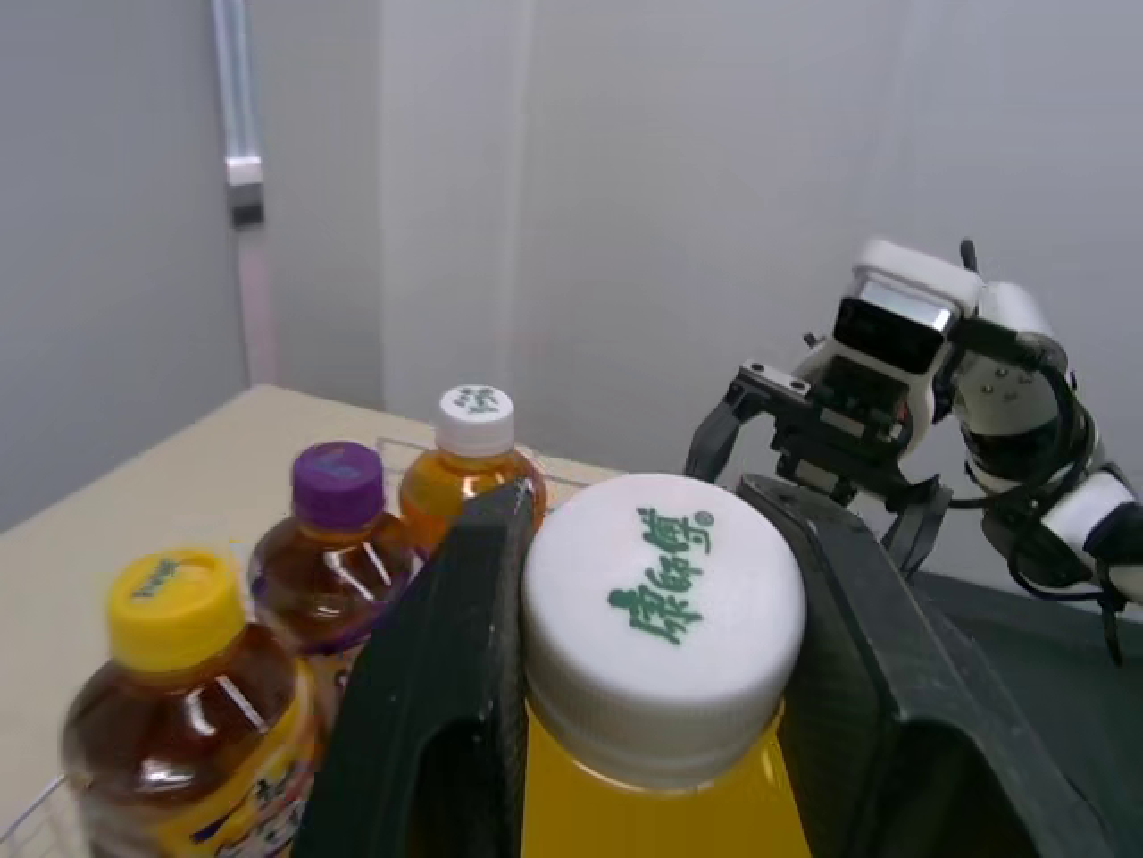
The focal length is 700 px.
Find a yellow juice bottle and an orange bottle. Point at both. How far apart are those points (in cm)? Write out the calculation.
Yellow juice bottle: at (665, 599), depth: about 7.3 cm
Orange bottle: at (474, 460), depth: about 28.3 cm
Offset in the image plane: about 5.0 cm
Depth offset = 28.3 - 7.3 = 21.0 cm
Distance = sqrt(offset in the image plane^2 + depth offset^2) = sqrt(5.0^2 + 21.0^2) = 21.6 cm
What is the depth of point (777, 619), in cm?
7.2
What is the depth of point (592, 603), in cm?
7.3
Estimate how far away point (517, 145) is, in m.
1.034
